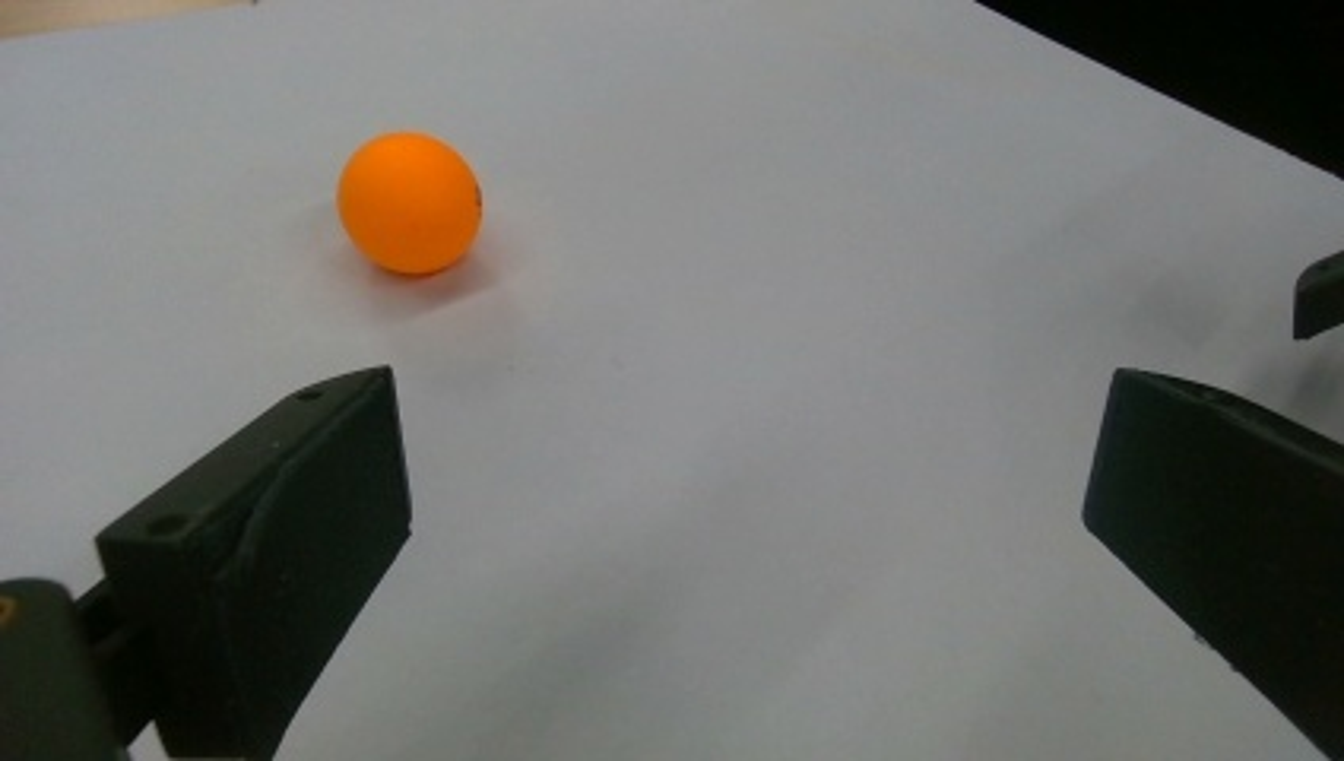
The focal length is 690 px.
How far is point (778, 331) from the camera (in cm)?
22.5
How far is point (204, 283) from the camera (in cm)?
19.9
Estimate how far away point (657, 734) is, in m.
0.142
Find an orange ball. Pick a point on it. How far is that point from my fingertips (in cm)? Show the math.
Where the fingertips would meet: pixel (733, 393), depth ≈ 11.2 cm
Orange ball: pixel (407, 191), depth ≈ 19.0 cm
Ahead = object depth - fingertip depth = 19.0 - 11.2 = 7.8 cm
Right of the fingertips ≈ -8.3 cm
Down from the fingertips ≈ -5.4 cm
Total distance = √(ahead² + right² + down²) = √(7.8² + (-8.3)² + (-5.4)²) = 12.6 cm
